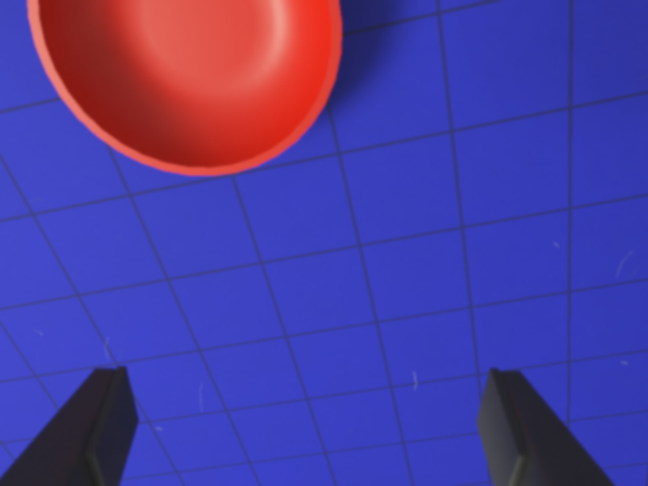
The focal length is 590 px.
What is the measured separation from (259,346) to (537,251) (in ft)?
0.429

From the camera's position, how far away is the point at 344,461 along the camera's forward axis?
1.048 ft

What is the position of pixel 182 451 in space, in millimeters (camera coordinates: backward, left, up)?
(-317, 76, -113)

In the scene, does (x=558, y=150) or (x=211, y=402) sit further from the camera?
(x=211, y=402)

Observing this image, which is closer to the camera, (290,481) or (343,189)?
(343,189)

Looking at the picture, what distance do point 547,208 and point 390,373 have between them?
0.107m

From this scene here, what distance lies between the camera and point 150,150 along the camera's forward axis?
7.85 inches

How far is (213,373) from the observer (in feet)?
0.935

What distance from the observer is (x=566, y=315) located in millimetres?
263

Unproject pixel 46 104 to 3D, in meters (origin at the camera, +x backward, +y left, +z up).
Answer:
(-0.213, 0.101, 0.050)

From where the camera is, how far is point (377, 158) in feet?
0.731

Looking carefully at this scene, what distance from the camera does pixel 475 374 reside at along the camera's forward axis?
283 mm

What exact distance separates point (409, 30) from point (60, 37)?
0.112 m

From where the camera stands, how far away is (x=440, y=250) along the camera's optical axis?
0.245m

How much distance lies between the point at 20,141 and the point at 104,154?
31mm

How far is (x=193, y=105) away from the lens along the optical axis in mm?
207

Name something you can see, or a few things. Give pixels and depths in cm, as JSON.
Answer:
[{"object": "bowl", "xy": [192, 74], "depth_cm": 20.2}]
